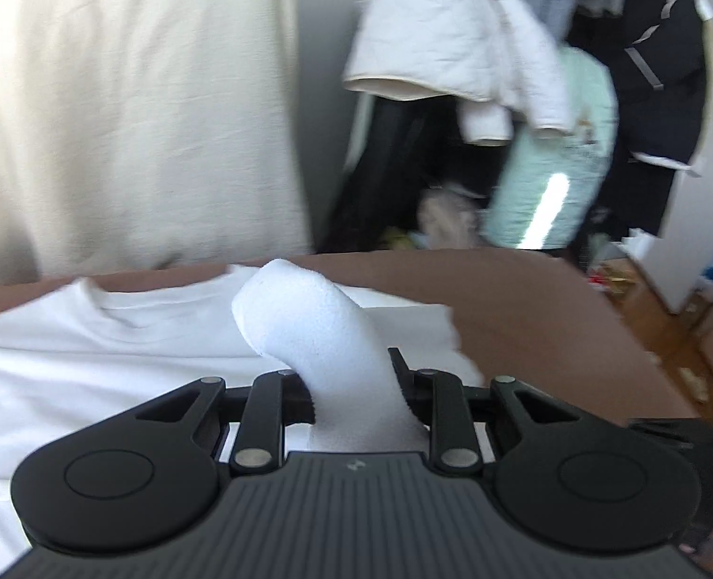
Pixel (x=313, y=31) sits 551 millimetres from the camera.
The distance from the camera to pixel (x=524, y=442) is 64 millimetres.
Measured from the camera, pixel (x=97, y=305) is 299 millimetres away.
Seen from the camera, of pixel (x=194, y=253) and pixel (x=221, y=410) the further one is pixel (x=194, y=253).
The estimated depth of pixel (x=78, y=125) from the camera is 330 millimetres.
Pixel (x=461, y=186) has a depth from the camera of 831 millimetres.
